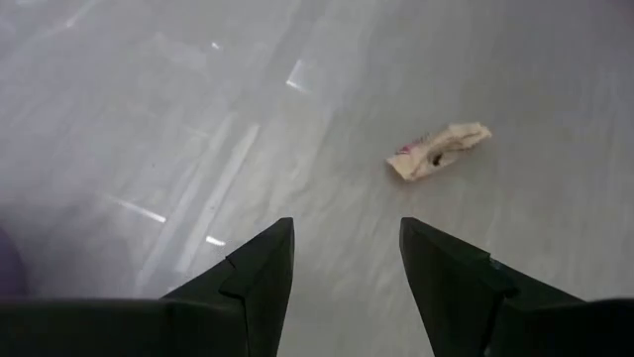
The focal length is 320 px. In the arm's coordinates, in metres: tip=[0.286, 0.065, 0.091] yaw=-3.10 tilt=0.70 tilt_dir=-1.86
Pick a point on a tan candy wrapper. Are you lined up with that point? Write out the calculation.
Tan candy wrapper: at (434, 152)
Where the gripper would land if lowered straight down: (297, 258)
Offset right in the image ≈ 0.091 m
Offset up in the image ≈ 0.070 m
Image right, in the arm's axes = (cos(yaw), sin(yaw)) = (cos(-3.10), sin(-3.10)) = (-0.999, -0.042)
Image up, in the arm's axes = (-sin(yaw), cos(yaw)) = (0.042, -0.999)
Move = offset right * image right + offset up * image up = 0.091 * (-0.999, -0.042) + 0.070 * (0.042, -0.999) = (-0.088, -0.074) m
Target = tip + move = (0.286, 0.065) + (-0.088, -0.074) = (0.198, -0.009) m
Length of the move = sqrt((-0.088)^2 + (-0.074)^2) = 0.115 m
Lined up (within 0.02 m)? 0.115 >= 0.02, so no
